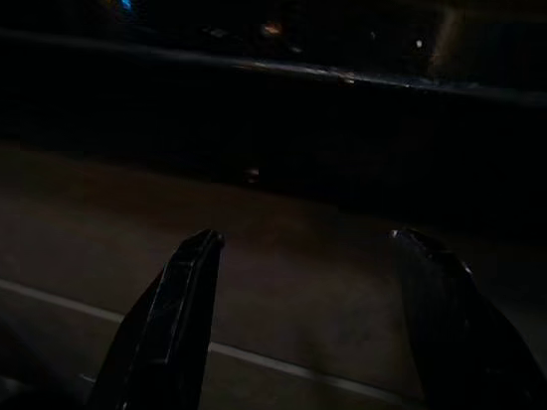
**Question:** Quick one: the spot at x=175, y=265 nearer the lens than the spot at x=327, y=377?
**Answer:** Yes.

**Question:** How far off is the spot at x=31, y=205 from whoever took this picture?
**Answer:** 221 millimetres.

**Question:** For the log: distance between the spot at x=50, y=311 and the spot at x=131, y=353?
**Answer:** 341 millimetres.

**Question:** Please tell me the depth of the spot at x=50, y=311 as seen from the camera.
**Answer:** 360 millimetres.

**Question:** Let me know the depth of the spot at x=310, y=381.
**Answer:** 291 millimetres.

**Question:** What's the 3D distance the spot at x=361, y=352 to the spot at x=31, y=205?
**Answer:** 201 millimetres.

**Question:** From the viewpoint of this shot, is the spot at x=131, y=353 under 45 millimetres away?
**Answer:** No.

**Question:** Judge whether the spot at x=361, y=352 lies more than 300 millimetres away from the camera.
**Answer:** No.

